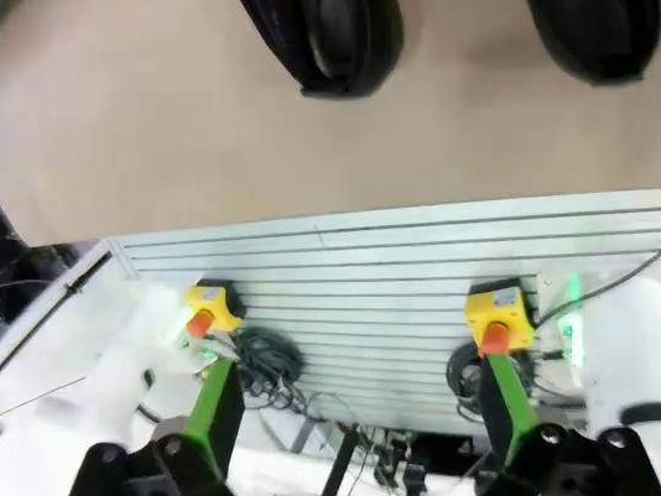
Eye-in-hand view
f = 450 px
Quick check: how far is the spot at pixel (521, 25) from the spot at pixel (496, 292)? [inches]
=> 14.4 in.
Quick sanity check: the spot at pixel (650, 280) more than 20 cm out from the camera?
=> Yes.
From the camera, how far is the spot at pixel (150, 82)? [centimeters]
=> 40.7 cm.
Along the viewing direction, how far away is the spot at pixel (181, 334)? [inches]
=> 32.3 in.
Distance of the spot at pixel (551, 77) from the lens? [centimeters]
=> 27.6 cm.
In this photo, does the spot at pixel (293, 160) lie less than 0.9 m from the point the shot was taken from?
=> Yes.
